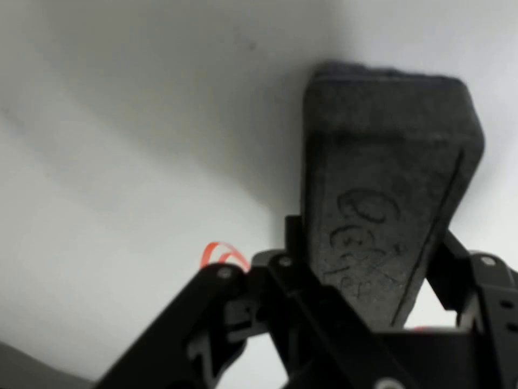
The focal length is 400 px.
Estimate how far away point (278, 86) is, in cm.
14.2
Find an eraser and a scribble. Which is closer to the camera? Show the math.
Eraser: pixel (382, 168), depth ≈ 10.7 cm
Scribble: pixel (220, 253), depth ≈ 23.5 cm
Compare the depths: 10.7 < 23.5
Closer: eraser
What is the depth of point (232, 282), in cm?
11.2
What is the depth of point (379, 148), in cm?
10.3
